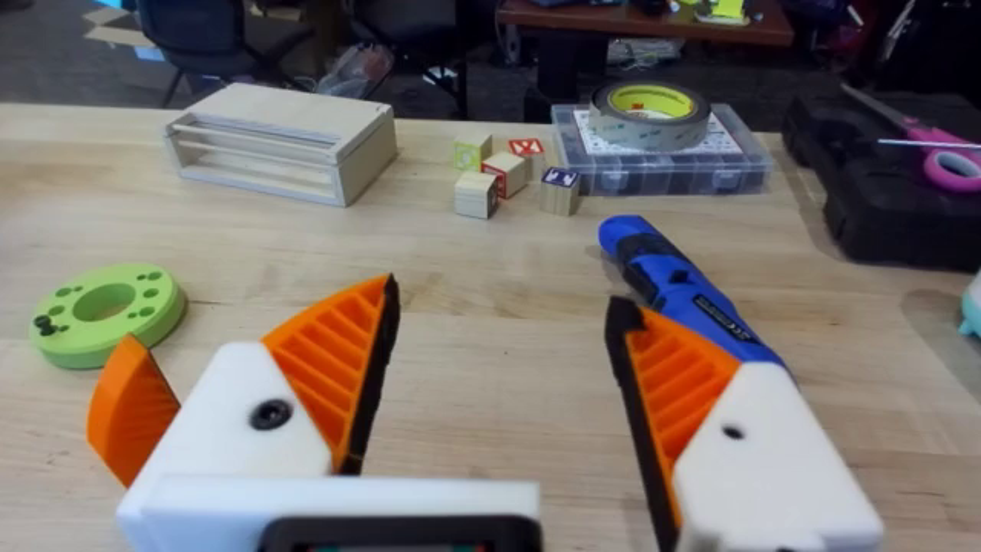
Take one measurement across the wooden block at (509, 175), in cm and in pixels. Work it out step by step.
Real size: about 3.9 cm
Edges: (495, 153), (519, 189)
Size in pixels = sqrt((519 - 495)^2 + (189 - 153)^2) = 43 px
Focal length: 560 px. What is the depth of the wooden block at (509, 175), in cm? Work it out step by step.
Distance = focal length * real size / size in pixels = 560 * 3.9 / 43 = 50.8 cm
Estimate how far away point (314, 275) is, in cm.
43.4
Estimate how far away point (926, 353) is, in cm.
38.0
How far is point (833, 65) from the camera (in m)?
3.230
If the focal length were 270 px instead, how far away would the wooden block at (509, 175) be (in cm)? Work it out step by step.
Distance = focal length * real size / size in pixels = 270 * 3.9 / 43 = 24.5 cm
